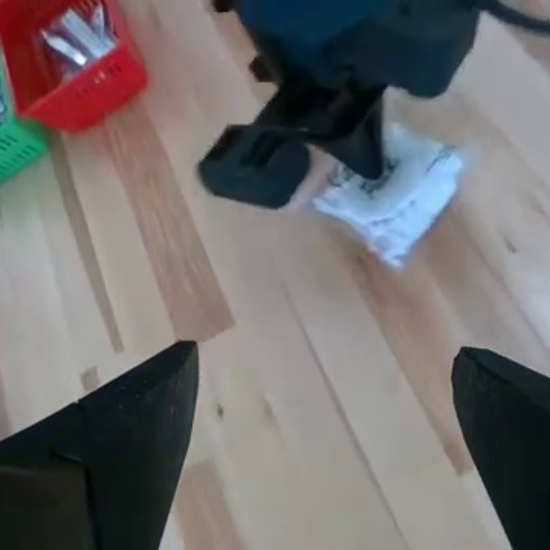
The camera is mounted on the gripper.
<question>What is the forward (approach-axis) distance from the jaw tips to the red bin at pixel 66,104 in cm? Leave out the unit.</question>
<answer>35</answer>
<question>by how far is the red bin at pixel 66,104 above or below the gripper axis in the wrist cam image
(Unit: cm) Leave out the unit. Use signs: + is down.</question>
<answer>-5</answer>
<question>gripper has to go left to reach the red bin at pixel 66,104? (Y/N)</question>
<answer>Y</answer>
